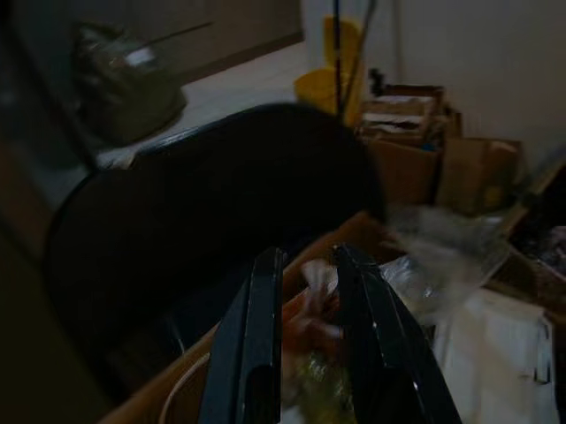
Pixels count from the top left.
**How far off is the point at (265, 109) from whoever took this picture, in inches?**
18.4

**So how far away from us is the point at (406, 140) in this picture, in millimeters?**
1055

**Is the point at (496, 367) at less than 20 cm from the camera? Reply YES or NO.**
NO

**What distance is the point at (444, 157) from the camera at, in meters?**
1.013

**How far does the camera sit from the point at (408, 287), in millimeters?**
447

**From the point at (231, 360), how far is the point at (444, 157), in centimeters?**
106.4

